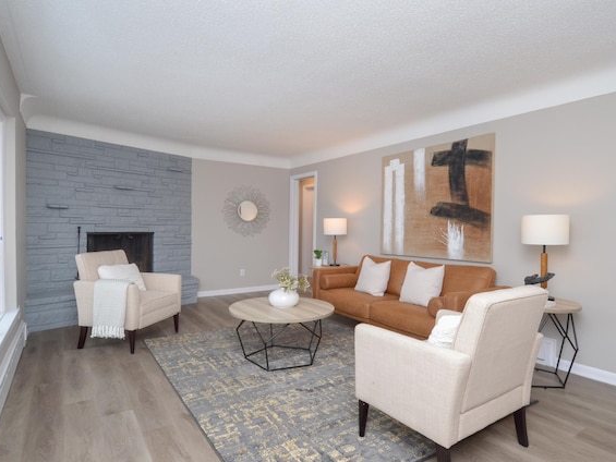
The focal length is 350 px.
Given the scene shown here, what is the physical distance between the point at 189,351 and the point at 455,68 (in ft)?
10.8

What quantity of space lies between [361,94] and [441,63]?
81cm

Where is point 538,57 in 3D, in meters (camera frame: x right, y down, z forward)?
(1.67, -1.26, 2.52)

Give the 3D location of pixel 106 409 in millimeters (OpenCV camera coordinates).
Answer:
(-1267, 1123, 2284)

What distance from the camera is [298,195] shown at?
6.54 m

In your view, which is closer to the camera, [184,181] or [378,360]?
[378,360]

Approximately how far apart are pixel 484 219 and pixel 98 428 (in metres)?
3.51

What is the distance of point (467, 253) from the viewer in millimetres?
3635

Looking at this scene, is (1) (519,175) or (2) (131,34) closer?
(2) (131,34)

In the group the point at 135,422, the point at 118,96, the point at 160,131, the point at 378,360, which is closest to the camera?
the point at 378,360

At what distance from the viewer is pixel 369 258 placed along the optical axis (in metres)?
4.43

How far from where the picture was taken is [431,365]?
1559mm

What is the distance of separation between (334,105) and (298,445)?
297 centimetres

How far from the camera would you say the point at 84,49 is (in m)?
2.60

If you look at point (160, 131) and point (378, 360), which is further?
point (160, 131)

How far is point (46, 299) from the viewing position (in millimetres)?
3942

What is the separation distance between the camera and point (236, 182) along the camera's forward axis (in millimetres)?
5950

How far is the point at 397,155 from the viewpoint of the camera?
439 centimetres

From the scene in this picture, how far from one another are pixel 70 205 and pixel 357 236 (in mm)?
3701

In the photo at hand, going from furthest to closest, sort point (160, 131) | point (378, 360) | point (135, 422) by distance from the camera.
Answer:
point (160, 131) > point (135, 422) > point (378, 360)

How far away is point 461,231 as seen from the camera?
145 inches

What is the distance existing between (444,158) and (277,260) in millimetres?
3537

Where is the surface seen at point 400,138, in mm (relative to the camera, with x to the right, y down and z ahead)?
(1157, -1145, 4371)
